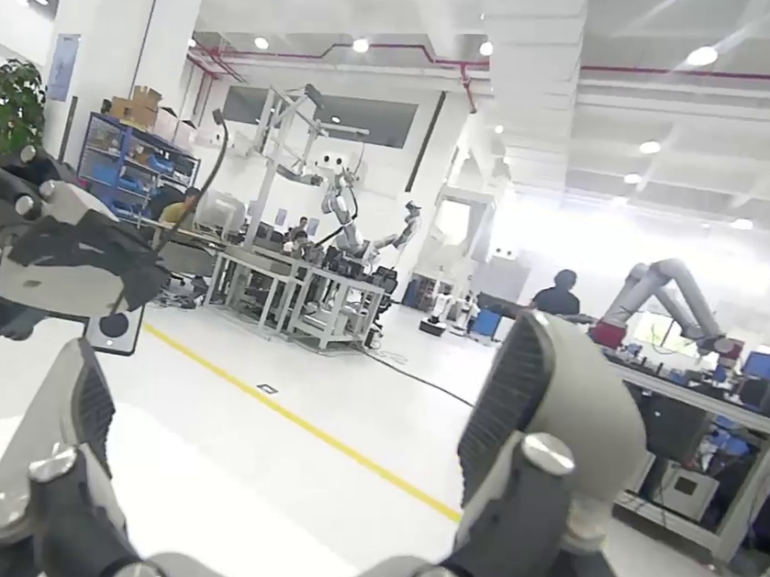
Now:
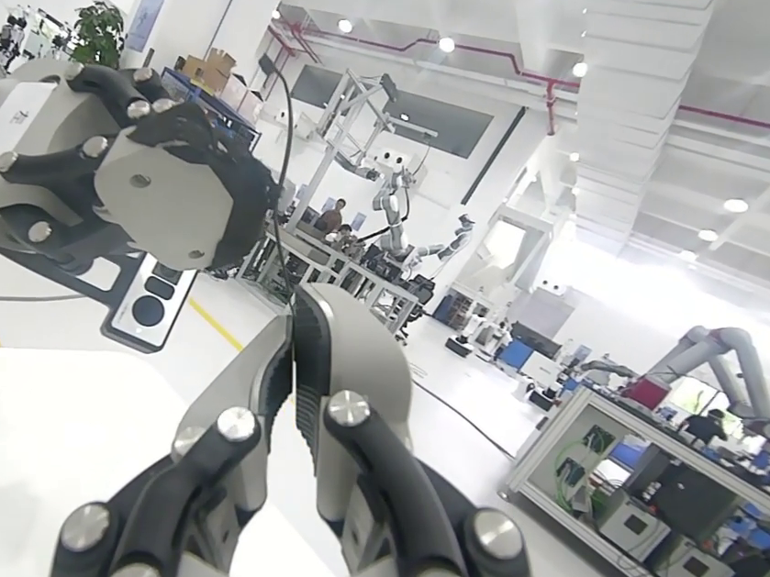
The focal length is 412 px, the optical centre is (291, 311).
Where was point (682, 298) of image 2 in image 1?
[623, 240]
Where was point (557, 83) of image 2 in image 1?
[468, 64]
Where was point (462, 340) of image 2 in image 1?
[434, 321]
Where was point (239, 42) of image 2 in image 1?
[161, 76]
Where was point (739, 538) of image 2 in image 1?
[718, 450]
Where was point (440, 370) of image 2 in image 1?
[420, 353]
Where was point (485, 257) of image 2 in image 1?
[438, 237]
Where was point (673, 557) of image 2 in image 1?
[663, 481]
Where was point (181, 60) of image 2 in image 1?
[106, 102]
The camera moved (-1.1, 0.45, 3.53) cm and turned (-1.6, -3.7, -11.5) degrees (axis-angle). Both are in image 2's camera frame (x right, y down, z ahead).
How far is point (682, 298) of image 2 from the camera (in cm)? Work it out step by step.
Match in image 1: (623, 240)
Lens distortion: small
With the camera's turn undone = (623, 240) rotated by (1.6, 3.7, 11.5) degrees = (680, 298)
Parallax in x = 680 − 682 = -2 px, too small to triangulate
Estimated depth ≈ 569.9 cm
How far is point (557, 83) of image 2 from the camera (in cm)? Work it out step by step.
Match in image 1: (468, 64)
Lens distortion: small
With the camera's turn undone = (468, 64) rotated by (1.6, 3.7, 11.5) degrees = (554, 85)
Parallax in x = 554 − 557 = -3 px, too small to triangulate
Estimated depth ≈ 534.0 cm
